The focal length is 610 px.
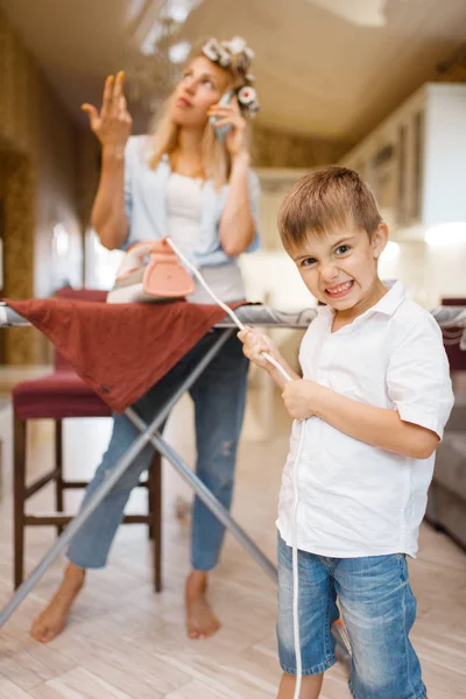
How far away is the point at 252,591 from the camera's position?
169 centimetres

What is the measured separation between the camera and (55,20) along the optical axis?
16.0 feet

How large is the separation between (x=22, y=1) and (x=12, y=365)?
3.29 m

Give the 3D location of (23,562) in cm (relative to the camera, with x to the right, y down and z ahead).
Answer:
(-62, 63, 180)

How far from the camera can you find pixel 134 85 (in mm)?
4586

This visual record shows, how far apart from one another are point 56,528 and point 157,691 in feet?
3.23

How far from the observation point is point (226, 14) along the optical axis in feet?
14.1

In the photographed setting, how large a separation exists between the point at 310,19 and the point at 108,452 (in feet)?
12.0

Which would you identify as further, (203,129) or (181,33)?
(181,33)

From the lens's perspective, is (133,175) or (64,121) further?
(64,121)

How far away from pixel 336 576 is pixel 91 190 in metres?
7.92

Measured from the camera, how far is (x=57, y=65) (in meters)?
5.84

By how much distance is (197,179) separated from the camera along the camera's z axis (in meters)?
1.48

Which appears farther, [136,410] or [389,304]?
[136,410]

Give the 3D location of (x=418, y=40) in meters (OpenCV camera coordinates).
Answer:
(1.16, -1.93, 3.81)

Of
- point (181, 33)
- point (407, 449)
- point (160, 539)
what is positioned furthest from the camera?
point (181, 33)

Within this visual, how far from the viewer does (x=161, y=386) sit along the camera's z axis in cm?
143

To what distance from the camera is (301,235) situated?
86 cm

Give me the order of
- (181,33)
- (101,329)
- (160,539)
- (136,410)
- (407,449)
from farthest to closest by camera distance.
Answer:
(181,33) → (160,539) → (136,410) → (101,329) → (407,449)

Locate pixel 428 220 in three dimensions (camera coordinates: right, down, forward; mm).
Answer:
(1230, -812, 3842)

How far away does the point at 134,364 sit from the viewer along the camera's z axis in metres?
1.21

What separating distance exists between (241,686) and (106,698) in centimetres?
27

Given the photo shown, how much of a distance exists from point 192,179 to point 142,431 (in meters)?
0.62
